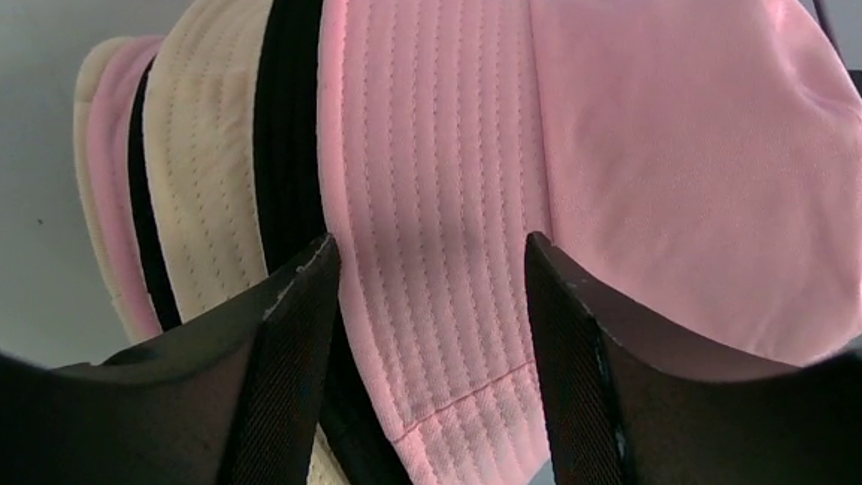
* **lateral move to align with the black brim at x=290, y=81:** 3.6 cm left.
